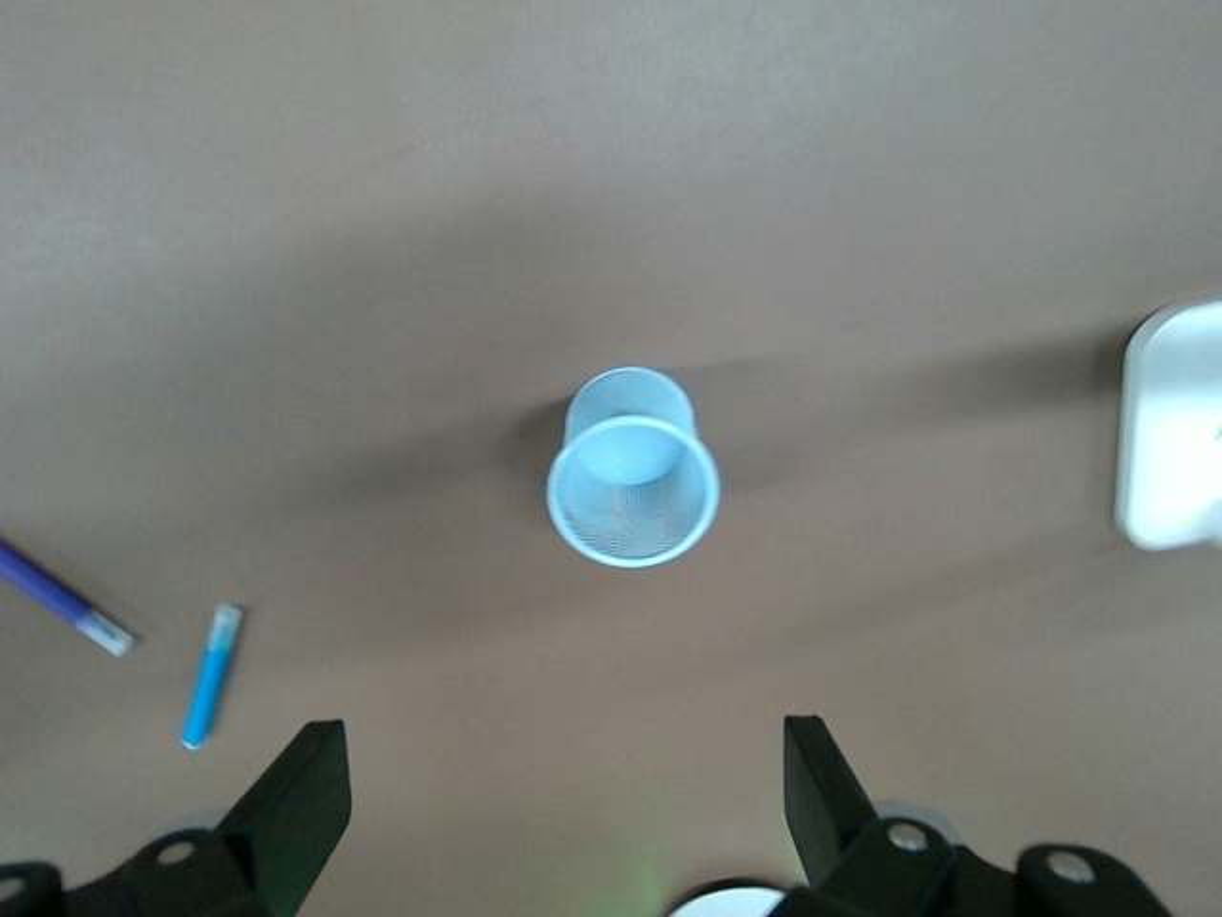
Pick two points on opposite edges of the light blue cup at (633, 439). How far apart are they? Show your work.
Actual span ≈ 12.2 cm
Opposite edges: (633, 367), (633, 566)
Apparent span = 566 - 367 = 199 px
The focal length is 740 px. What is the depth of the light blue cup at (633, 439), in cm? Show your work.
Depth = focal length * actual span / apparent span = 740 * 12.2 / 199 = 45.4 cm
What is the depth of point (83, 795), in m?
0.598
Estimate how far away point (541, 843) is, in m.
0.628
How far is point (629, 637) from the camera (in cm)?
54.2
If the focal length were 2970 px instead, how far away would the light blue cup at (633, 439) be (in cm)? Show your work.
Depth = focal length * actual span / apparent span = 2970 * 12.2 / 199 = 182.1 cm
